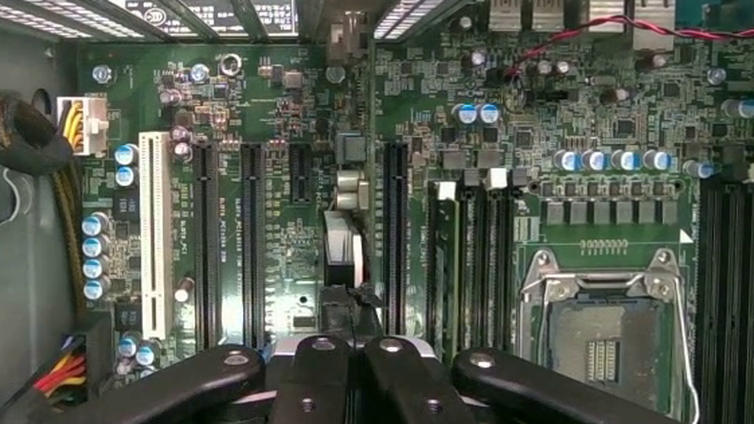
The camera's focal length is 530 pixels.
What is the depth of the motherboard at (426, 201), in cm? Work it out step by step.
Real size ~ 27.6 cm
Opposite edges: (84, 180), (702, 219)
Size in the image = sqrt((702 - 84)**2 + (219 - 180)**2) = 619 px
Depth = focal length * real size / size in the image = 530 * 27.6 / 619 = 23.6 cm
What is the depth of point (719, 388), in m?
0.239
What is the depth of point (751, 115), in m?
0.232
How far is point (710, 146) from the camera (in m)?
0.235
